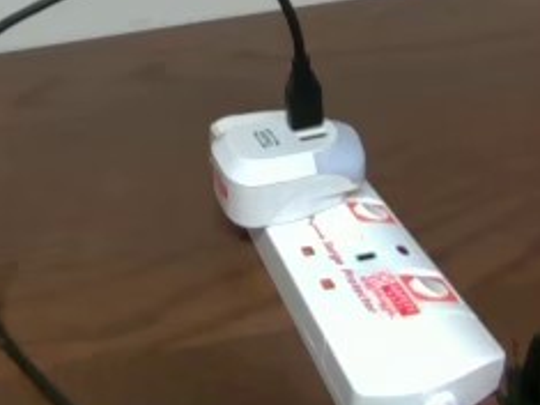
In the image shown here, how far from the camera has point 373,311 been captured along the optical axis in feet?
1.03

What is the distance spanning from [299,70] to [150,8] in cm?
27.7

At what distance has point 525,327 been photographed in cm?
34.4

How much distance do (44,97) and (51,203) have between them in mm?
132

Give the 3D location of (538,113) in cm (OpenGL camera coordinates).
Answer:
(16.1, 5.6, -49.3)

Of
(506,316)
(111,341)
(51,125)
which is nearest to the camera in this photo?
(111,341)

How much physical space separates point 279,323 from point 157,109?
210 millimetres

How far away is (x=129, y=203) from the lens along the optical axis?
0.41 m

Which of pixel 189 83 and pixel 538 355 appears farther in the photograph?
pixel 189 83

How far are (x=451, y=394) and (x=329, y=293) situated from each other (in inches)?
2.34

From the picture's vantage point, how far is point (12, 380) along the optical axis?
12.01 inches

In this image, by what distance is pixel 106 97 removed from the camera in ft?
1.67

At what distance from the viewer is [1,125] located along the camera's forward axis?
478 mm

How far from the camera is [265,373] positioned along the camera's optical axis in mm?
314

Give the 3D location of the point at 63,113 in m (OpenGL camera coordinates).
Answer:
(-0.140, 0.060, -0.489)

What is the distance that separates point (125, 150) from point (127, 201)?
0.05m

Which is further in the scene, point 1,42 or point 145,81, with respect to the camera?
point 1,42

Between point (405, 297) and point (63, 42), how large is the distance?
382mm

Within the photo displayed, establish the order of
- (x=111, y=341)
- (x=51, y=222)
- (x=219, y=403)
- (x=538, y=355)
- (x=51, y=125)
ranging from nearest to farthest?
(x=538, y=355) < (x=219, y=403) < (x=111, y=341) < (x=51, y=222) < (x=51, y=125)

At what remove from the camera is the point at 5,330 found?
32.9cm

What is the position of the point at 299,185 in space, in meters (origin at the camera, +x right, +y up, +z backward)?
(0.012, 0.009, -0.359)

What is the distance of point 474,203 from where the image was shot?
1.365 ft
